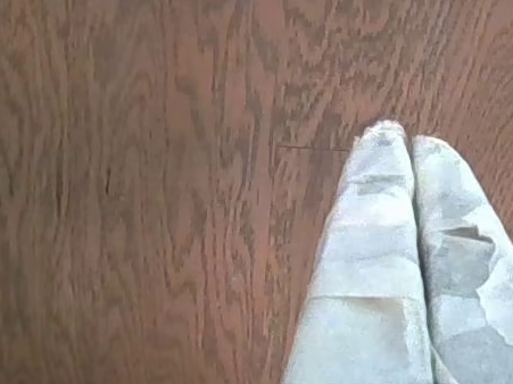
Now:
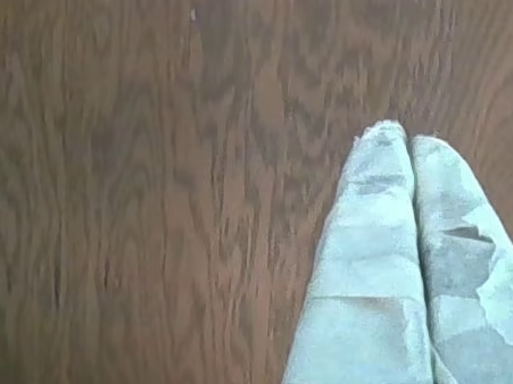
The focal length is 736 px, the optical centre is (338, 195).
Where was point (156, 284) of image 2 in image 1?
[157, 190]
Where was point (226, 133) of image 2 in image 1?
[227, 41]
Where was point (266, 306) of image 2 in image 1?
[267, 212]
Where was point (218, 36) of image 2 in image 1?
out of view
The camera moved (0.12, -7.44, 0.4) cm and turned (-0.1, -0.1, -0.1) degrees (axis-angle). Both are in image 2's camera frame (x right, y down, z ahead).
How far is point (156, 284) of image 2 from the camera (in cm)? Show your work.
Match in image 1: (157, 190)
Lens distortion: small
Corrected for the turn = (157, 190) rotated by (0.1, 0.1, 0.1) degrees = (158, 188)
Parallax in y = 188 - 284 = -96 px
Pixels from centre = 188 - 195 = -7 px
Depth = (focal length * move down - pixels from centre * move ahead) / parallax = (736 * (-7.44) - (-7) * 0.4) / (-96) = (-5475.84 - (-2.8)) / (-96) = -5473.04 / (-96) = 57.0 cm
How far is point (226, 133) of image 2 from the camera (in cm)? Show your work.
Match in image 1: (227, 41)
Lens distortion: small
Corrected for the turn = (227, 41) rotated by (0.1, 0.1, 0.1) degrees = (229, 40)
Parallax in y = 40 - 133 = -93 px
Pixels from centre = 40 - 195 = -155 px
Depth = (focal length * move down - pixels from centre * move ahead) / parallax = (736 * (-7.44) - (-155) * 0.4) / (-93) = (-5475.84 - (-62)) / (-93) = -5413.84 / (-93) = 58.2 cm
